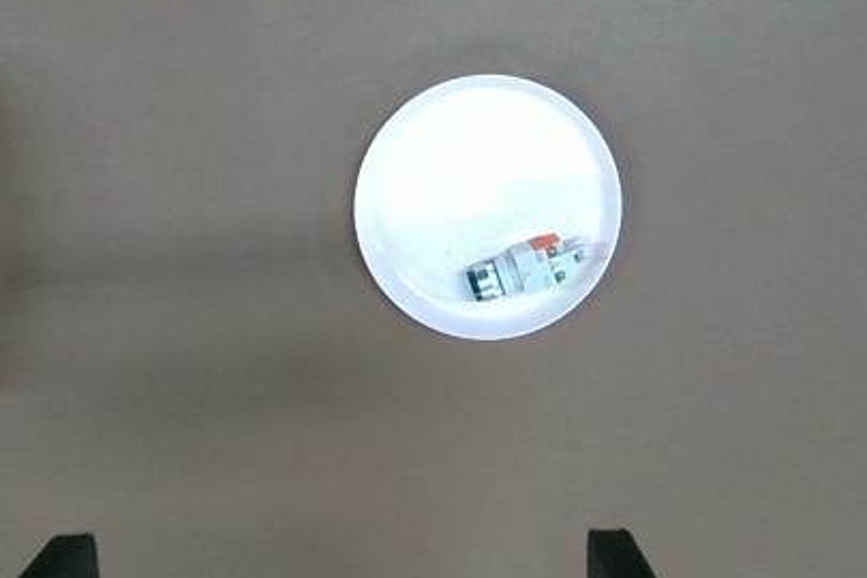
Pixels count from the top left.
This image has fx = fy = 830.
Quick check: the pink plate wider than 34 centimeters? No.
